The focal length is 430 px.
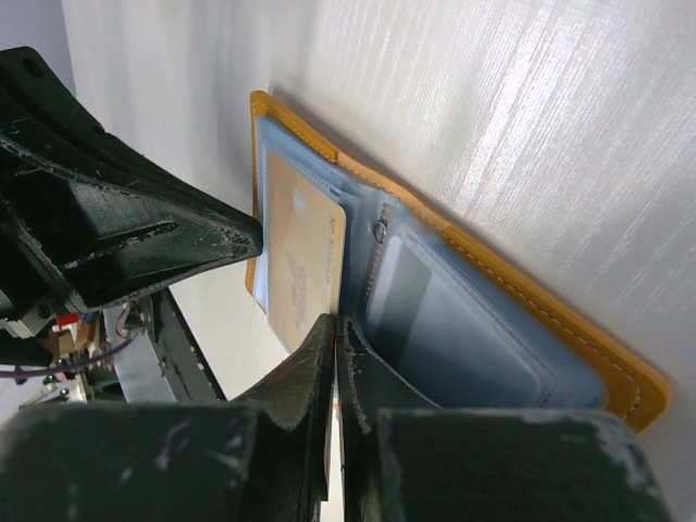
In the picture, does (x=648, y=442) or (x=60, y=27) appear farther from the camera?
(x=60, y=27)

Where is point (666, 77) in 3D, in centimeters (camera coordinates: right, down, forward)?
(5.2, -3.0, 6.8)

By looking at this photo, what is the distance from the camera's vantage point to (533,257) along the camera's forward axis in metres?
0.094

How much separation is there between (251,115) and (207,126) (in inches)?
2.44

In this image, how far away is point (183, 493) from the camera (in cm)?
3.0

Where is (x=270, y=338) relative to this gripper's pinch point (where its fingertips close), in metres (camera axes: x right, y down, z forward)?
(-0.037, 0.019, 0.074)

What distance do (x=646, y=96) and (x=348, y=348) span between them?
0.263 feet

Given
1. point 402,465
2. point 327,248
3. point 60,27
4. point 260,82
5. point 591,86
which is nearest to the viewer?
point 402,465

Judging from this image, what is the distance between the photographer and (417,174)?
4.55 inches

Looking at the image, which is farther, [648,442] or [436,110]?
[436,110]

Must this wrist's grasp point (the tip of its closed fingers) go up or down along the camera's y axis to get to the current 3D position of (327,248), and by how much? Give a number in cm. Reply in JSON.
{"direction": "up", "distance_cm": 2.5}

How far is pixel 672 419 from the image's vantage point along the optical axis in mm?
78

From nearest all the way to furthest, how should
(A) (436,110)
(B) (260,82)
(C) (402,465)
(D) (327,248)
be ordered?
(C) (402,465) → (A) (436,110) → (D) (327,248) → (B) (260,82)

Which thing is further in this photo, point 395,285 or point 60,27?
point 60,27

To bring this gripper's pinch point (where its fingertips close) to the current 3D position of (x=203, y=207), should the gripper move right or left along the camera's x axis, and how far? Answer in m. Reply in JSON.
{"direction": "left", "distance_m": 0.055}

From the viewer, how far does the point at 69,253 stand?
0.173 meters

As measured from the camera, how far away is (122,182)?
161mm

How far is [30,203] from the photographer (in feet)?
0.532

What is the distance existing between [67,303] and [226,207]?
8.1cm

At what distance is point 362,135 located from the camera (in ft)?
0.426

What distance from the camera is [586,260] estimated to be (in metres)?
0.085

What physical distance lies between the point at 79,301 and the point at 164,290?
0.219 m

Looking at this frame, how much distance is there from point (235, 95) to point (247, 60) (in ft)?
0.064

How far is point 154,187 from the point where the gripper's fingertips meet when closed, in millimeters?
90

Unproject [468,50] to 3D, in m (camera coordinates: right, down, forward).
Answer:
(0.027, -0.048, 0.095)

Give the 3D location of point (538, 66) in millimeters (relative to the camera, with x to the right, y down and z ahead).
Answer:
(38, -39, 84)

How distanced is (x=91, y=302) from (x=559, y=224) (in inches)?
7.13
